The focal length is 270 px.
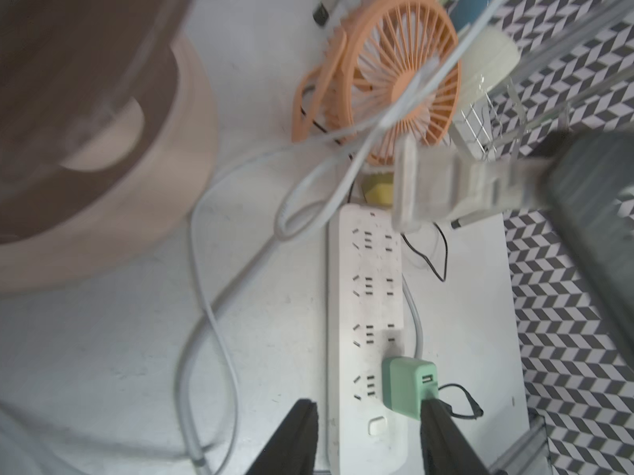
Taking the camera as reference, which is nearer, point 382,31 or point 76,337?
point 76,337

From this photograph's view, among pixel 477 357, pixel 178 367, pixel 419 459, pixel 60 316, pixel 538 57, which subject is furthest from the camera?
pixel 538 57

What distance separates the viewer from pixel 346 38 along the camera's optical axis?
224 millimetres

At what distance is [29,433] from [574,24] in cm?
87.5

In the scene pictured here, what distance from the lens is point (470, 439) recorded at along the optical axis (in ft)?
1.247

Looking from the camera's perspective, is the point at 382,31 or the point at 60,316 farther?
the point at 382,31

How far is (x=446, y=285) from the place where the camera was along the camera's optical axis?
1.362 ft

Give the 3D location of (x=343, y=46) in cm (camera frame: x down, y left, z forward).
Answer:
(-15.0, -2.3, 22.3)

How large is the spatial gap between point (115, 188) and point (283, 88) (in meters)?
0.192

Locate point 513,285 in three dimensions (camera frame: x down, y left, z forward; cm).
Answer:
(10.3, -45.3, 57.6)

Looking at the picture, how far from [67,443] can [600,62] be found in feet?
2.899

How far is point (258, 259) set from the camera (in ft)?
0.790

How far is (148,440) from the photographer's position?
0.177 metres

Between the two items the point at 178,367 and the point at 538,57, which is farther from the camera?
the point at 538,57

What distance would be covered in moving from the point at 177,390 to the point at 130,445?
34 millimetres

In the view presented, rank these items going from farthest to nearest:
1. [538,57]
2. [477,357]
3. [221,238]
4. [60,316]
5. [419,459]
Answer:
[538,57]
[477,357]
[419,459]
[221,238]
[60,316]

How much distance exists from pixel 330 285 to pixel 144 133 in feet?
0.610

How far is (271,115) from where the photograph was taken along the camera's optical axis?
280 millimetres

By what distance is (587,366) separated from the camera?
0.463 meters

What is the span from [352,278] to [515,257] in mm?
524

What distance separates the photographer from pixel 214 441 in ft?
0.643

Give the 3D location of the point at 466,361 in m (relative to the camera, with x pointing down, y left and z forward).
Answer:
(0.188, -0.243, 0.408)

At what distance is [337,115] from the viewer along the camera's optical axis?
246mm
